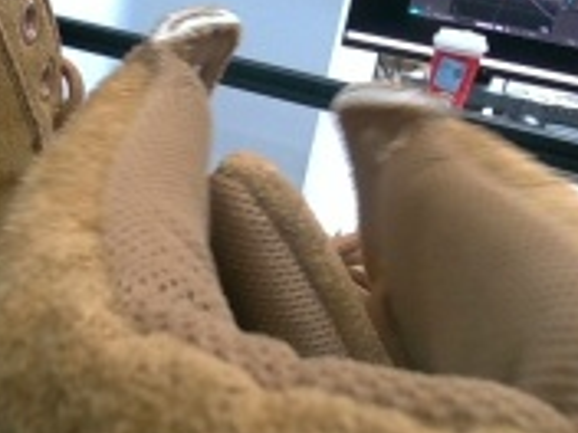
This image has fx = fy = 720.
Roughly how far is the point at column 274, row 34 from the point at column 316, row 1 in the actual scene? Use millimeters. 116 millimeters.
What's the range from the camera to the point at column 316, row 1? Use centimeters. 152.9 centimeters.
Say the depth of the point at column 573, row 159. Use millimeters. 911 millimeters.
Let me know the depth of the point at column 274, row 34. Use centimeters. 157.3 centimeters.
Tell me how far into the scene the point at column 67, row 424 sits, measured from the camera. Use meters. 0.059 meters.
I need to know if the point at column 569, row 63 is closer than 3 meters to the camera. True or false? True.
